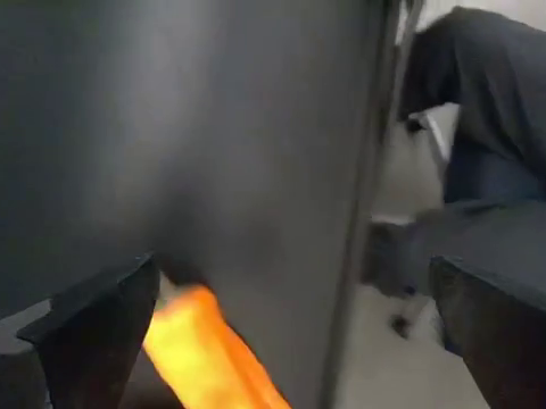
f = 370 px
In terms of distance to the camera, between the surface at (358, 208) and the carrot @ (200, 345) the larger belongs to the surface at (358, 208).
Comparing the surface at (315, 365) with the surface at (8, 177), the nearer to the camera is the surface at (8, 177).
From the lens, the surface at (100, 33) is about 0.17 m away.
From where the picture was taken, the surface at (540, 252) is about 0.45 m away.
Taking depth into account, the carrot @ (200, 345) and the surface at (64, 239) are 0.08 m apart.
